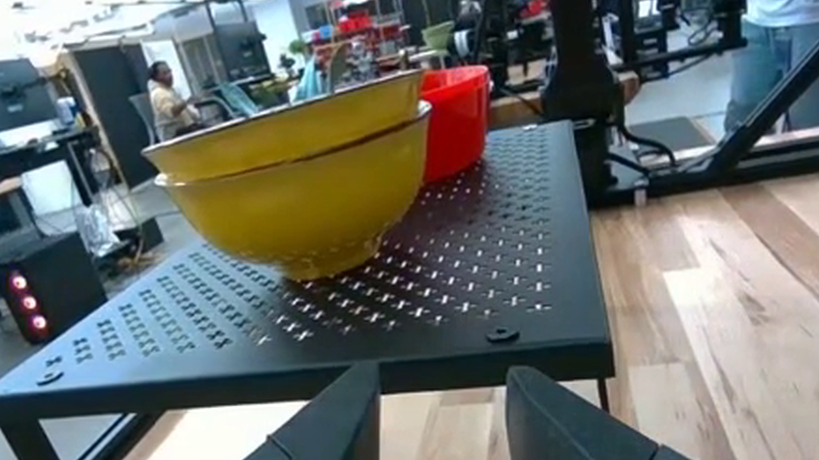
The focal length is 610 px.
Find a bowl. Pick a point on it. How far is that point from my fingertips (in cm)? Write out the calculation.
Where the fingertips would meet: at (455, 398), depth ≈ 11.0 cm
Bowl: at (296, 217), depth ≈ 23.0 cm
Ahead = object depth − fingertip depth = 23.0 − 11.0 = 12.0 cm
Right of the fingertips ≈ -4.9 cm
Down from the fingertips ≈ -4.7 cm
Total distance = √(ahead² + right² + down²) = √(12.0² + (-4.9)² + (-4.7)²) = 13.8 cm
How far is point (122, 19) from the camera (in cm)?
417.1
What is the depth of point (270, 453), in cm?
7.0
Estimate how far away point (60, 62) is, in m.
4.012
